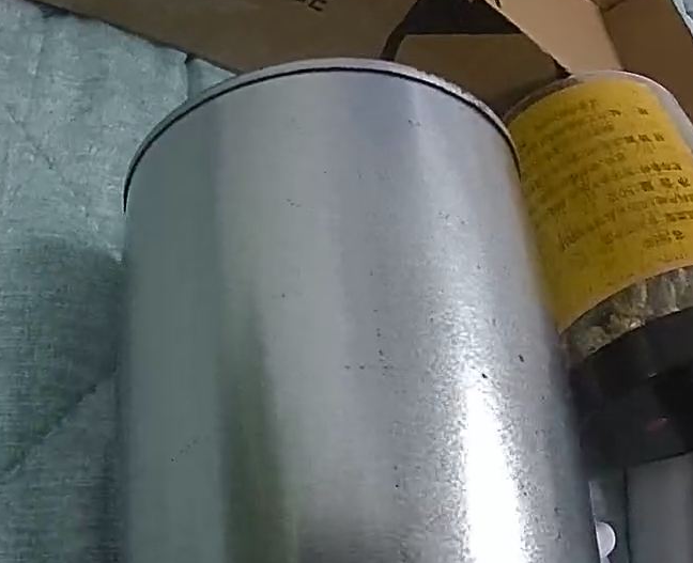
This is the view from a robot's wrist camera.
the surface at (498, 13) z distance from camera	8.1 inches.
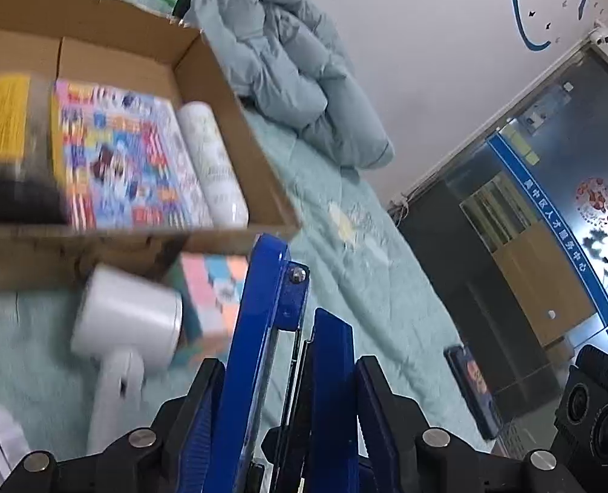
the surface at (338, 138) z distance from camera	25.6 inches.
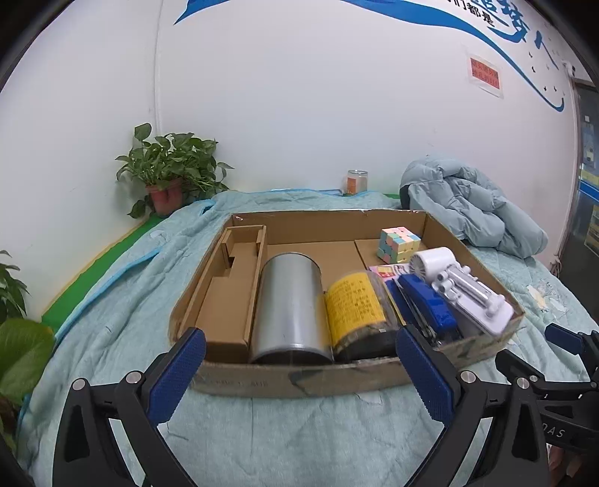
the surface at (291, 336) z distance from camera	7.6 inches.
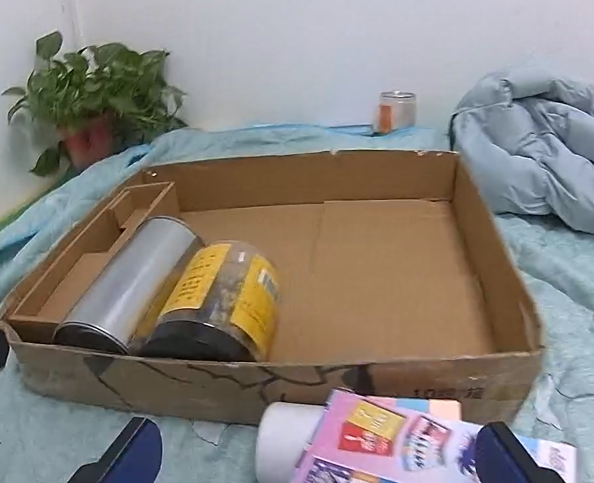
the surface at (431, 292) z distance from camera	14.5 inches.
